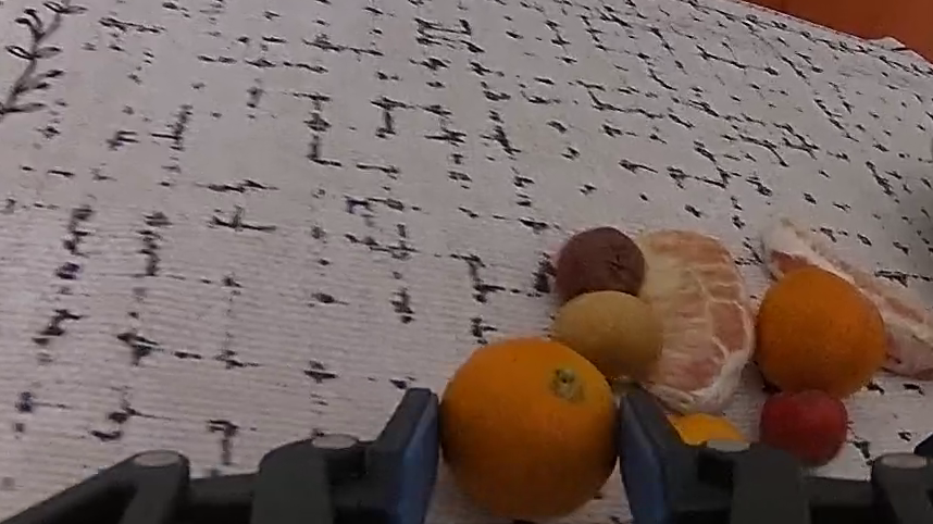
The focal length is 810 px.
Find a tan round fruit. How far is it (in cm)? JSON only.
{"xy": [610, 327], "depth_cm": 20.1}
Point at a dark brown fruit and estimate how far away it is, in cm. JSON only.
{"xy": [598, 259], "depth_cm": 22.3}
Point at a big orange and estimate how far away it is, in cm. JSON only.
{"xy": [526, 415], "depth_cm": 13.4}
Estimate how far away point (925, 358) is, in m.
0.251
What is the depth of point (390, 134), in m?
0.270
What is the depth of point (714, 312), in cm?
22.2
